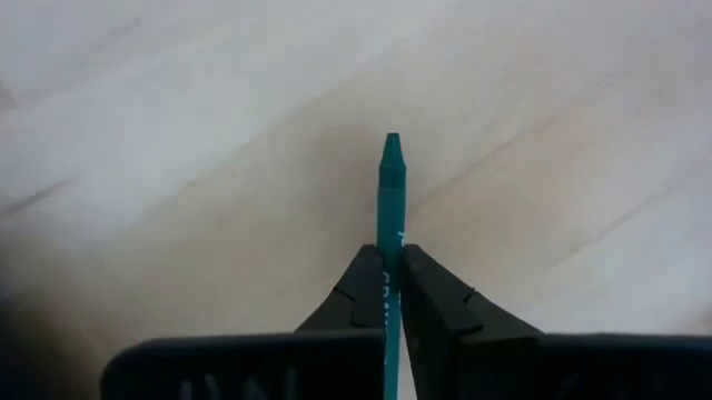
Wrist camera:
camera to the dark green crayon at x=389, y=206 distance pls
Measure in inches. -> 4.0
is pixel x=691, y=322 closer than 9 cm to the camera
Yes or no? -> no
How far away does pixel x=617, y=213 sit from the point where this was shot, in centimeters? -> 13.1
